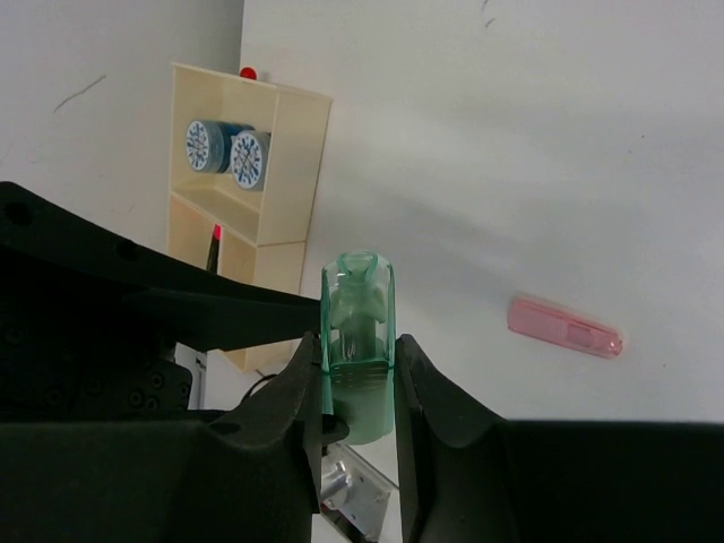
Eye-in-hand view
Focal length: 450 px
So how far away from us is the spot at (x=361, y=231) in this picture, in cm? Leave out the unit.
47.6
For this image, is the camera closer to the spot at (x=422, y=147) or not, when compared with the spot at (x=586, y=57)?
no
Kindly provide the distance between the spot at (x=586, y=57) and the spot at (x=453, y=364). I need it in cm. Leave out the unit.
27.2
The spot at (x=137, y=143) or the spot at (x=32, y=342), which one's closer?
spot at (x=32, y=342)
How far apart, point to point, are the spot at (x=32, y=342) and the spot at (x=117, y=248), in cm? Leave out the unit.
3.9
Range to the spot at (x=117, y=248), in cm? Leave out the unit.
15.3
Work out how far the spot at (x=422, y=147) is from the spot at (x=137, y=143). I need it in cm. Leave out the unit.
42.3
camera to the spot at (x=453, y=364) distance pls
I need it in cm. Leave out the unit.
42.1
